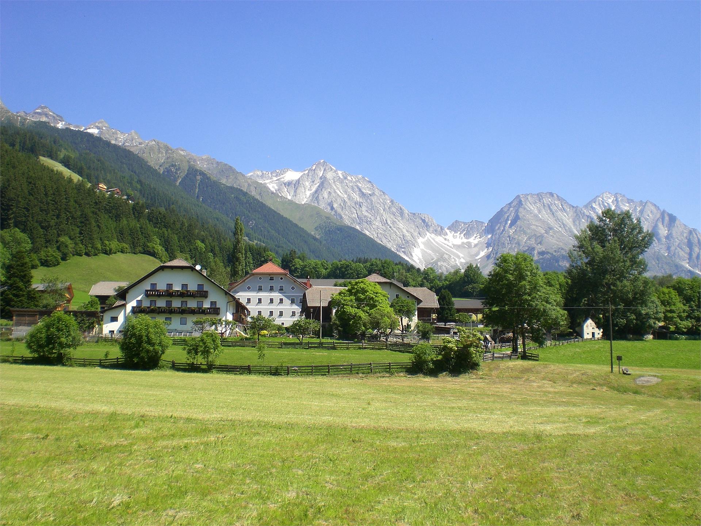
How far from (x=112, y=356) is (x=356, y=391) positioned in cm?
2729

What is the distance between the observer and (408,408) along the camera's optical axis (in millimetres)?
23844

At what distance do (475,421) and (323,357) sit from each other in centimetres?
3092

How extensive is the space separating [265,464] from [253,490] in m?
1.81

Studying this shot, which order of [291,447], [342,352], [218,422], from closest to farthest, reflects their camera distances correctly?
[291,447] → [218,422] → [342,352]

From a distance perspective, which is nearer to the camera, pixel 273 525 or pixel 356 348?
pixel 273 525

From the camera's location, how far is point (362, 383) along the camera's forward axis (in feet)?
118

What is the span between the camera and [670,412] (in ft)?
86.7

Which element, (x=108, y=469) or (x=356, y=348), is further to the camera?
(x=356, y=348)

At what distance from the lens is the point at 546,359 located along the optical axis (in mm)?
56469

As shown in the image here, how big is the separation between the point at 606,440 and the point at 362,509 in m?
12.3

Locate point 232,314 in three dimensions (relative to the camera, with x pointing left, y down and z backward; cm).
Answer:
(1939, 851, -7850)

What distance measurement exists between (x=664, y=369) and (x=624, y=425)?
109ft

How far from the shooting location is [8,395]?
2098cm

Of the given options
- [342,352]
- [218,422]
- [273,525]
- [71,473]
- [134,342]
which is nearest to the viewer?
[273,525]

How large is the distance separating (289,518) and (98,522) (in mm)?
3646

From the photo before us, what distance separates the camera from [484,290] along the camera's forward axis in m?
64.5

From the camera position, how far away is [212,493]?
10.6 meters

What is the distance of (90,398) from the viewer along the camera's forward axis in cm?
2177

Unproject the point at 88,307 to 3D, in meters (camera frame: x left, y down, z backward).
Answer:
(43.73, 7.48, -79.69)

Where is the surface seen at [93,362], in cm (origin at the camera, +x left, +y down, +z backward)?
(2226, 865, -4131)

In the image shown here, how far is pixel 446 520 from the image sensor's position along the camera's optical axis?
33.2 ft

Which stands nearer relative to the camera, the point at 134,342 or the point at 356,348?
the point at 134,342
